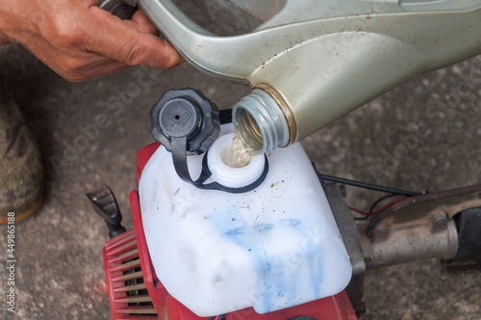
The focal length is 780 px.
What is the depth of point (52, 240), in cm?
77.7
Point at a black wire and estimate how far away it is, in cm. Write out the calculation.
Position in the image: (367, 185)
Endpoints: (317, 176), (421, 194)
Size in the image = √((421 - 317)² + (194 - 176)²) = 106 px
True size ≈ 9.1 cm
Distance = focal length · true size / size in the image = 780 · 9.1 / 106 = 67.0 cm
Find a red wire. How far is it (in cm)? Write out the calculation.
Position in the image: (380, 209)
Endpoints: (352, 210), (406, 197)
Size in the image = √((406 - 352)² + (210 - 197)²) = 56 px
True size ≈ 5.0 cm
Distance = focal length · true size / size in the image = 780 · 5.0 / 56 = 69.6 cm
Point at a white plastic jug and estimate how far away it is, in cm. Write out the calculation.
Position in the image: (242, 236)
Endpoints: (142, 217), (346, 255)
Size in the image = √((346 - 142)² + (255 - 217)²) = 208 px
True size ≈ 13.8 cm
Distance = focal length · true size / size in the image = 780 · 13.8 / 208 = 51.8 cm
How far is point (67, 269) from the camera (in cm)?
76.5
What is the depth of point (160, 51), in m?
0.570
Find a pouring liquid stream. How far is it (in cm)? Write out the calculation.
Position in the image: (238, 153)
Endpoints: (235, 167), (240, 136)
Size in the image = √((240 - 235)² + (167 - 136)²) = 31 px
True size ≈ 2.1 cm
Distance = focal length · true size / size in the image = 780 · 2.1 / 31 = 52.8 cm
